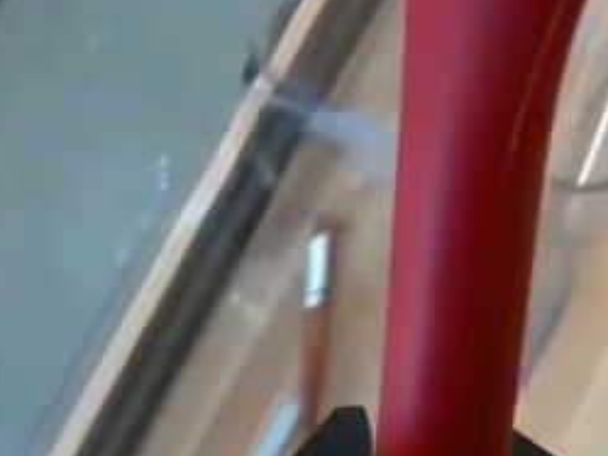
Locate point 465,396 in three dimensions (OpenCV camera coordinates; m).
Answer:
(0.015, 0.015, 0.070)

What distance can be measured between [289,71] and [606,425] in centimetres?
25.0

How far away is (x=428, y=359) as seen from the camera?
0.231ft

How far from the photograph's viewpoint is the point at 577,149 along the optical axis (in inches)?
15.94

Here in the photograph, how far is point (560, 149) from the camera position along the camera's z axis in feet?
1.34

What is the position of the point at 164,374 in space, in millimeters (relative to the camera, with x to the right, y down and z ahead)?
(-74, 79, 424)

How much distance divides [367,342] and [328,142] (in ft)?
0.38

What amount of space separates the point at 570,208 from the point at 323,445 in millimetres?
335

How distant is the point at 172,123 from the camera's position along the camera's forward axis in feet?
5.08

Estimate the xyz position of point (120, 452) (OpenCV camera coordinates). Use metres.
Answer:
(-0.097, 0.120, 0.416)

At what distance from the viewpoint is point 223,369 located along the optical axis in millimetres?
416

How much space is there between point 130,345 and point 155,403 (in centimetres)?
3.4

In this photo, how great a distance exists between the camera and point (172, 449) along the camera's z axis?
408mm

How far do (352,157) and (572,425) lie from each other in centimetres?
18.1

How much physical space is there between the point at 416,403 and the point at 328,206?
0.36 metres

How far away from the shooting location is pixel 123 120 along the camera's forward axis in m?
1.58

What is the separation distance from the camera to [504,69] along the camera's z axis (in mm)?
64

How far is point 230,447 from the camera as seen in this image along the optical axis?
0.40 metres
